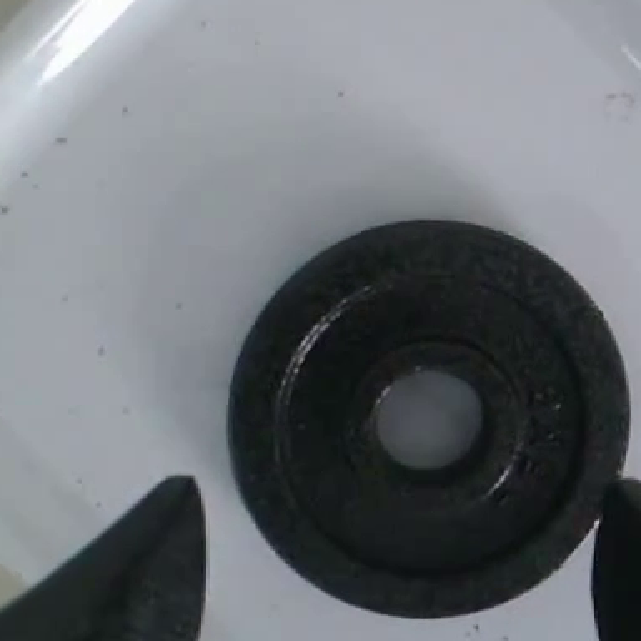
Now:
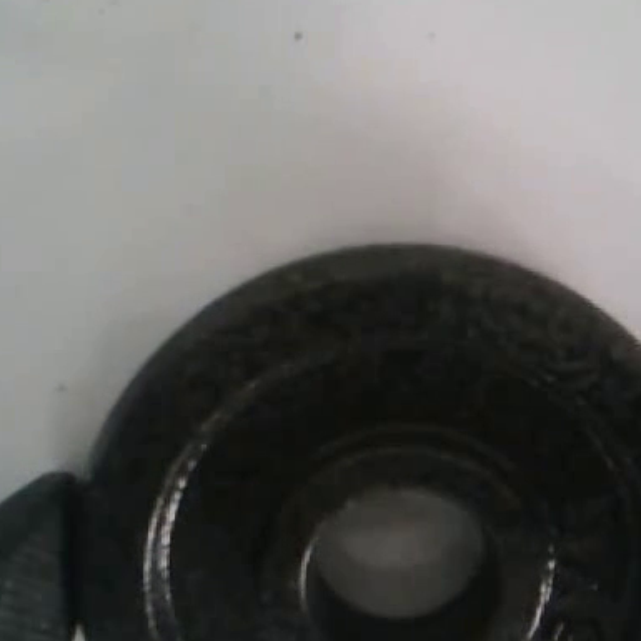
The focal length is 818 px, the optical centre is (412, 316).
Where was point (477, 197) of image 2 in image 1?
[480, 199]
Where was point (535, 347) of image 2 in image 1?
[513, 280]
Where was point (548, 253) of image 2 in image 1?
[522, 236]
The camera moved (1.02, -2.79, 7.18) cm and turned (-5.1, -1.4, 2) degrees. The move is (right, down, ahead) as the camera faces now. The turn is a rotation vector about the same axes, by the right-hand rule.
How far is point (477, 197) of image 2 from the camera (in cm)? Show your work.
Same point in image 1: (480, 199)
Lens distortion: small
With the camera's turn undone = (480, 199) rotated by (5.1, 1.4, -2) degrees = (496, 120)
Parallax in y = 120 - 197 = -77 px
Pixels from centre = 120 - 316 = -196 px
Depth = (focal length * move down - pixels from centre * move ahead) / parallax = (818 * (-2.79) - (-196) * 7.18) / (-77) = (-2282.22 - (-1407.28)) / (-77) = -874.94 / (-77) = 11.4 cm
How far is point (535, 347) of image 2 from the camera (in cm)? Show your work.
Same point in image 1: (513, 280)
Lens distortion: small
With the camera's turn undone = (513, 280) rotated by (5.1, 1.4, -2) degrees = (532, 202)
Parallax in y = 202 - 347 = -145 px
Pixels from centre = 202 - 316 = -114 px
Depth = (focal length * move down - pixels from centre * move ahead) / parallax = (818 * (-2.79) - (-114) * 7.18) / (-145) = (-2282.22 - (-818.52)) / (-145) = -1463.7 / (-145) = 10.1 cm
